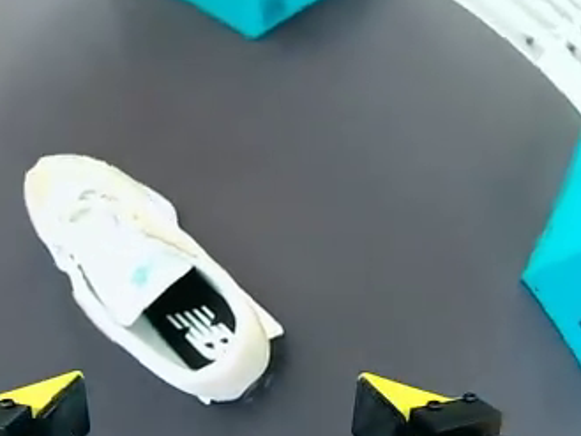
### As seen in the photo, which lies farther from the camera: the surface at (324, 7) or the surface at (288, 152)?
surface at (324, 7)

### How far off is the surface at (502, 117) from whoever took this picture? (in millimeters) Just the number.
419

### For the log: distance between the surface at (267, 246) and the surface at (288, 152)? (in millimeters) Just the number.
100

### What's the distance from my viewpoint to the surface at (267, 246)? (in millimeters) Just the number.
342

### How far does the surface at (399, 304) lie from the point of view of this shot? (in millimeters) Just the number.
334

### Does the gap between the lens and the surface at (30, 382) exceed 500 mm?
Nope.

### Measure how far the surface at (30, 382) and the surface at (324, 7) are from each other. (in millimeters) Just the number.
576

